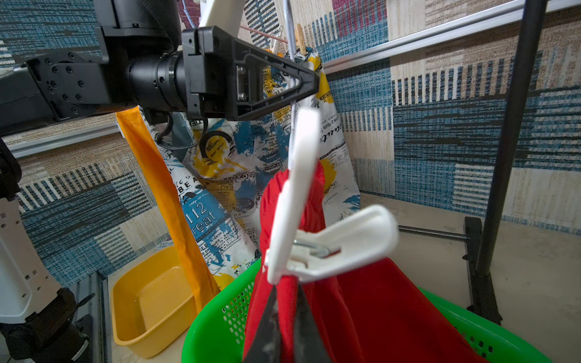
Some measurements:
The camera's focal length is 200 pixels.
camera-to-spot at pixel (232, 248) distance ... 0.385 m
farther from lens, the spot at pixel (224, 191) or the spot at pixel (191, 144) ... The spot at pixel (224, 191)
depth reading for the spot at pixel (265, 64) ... 0.191 m
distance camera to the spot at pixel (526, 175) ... 0.419 m
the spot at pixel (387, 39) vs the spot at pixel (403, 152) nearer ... The spot at pixel (387, 39)
